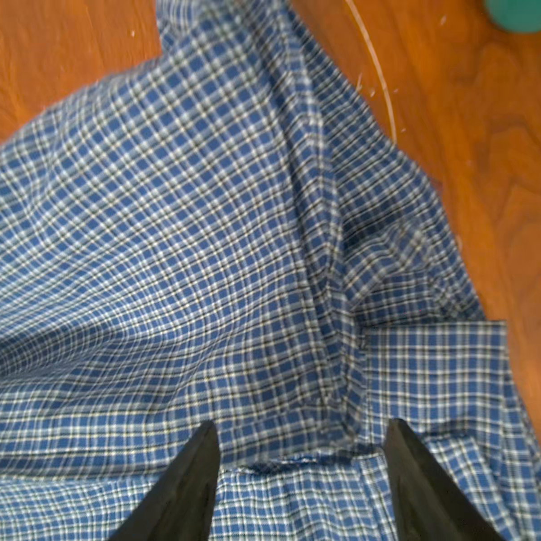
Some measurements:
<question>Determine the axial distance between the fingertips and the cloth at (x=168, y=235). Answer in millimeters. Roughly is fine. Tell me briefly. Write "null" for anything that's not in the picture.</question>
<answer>Estimated 56 mm.</answer>
